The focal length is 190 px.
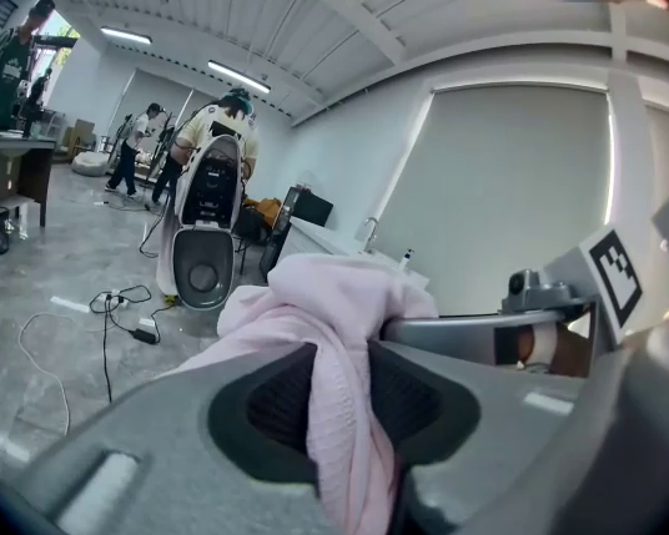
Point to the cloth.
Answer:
(346, 424)

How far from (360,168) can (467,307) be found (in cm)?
158.1

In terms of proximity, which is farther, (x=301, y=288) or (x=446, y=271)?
(x=446, y=271)

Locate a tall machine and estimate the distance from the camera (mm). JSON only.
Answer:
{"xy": [204, 238], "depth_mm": 863}

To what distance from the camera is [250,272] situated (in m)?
1.914

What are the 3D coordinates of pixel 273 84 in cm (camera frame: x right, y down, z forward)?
(-121.9, -348.9, 260.4)

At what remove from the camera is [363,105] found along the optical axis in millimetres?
1970

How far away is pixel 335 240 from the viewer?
3.843ft

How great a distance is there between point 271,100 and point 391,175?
4.008 meters

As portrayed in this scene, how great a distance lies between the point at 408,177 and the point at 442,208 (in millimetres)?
471

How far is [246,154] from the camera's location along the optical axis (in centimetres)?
88.7

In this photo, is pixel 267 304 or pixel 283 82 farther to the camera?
pixel 283 82

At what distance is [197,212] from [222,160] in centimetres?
28.7

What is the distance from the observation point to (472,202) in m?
1.019

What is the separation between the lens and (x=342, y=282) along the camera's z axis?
11.2 centimetres

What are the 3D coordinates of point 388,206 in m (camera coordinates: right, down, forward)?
(0.483, -0.544, 1.586)

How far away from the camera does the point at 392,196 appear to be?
156.4 cm

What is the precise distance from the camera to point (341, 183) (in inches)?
77.57

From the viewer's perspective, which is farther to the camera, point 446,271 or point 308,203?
point 308,203
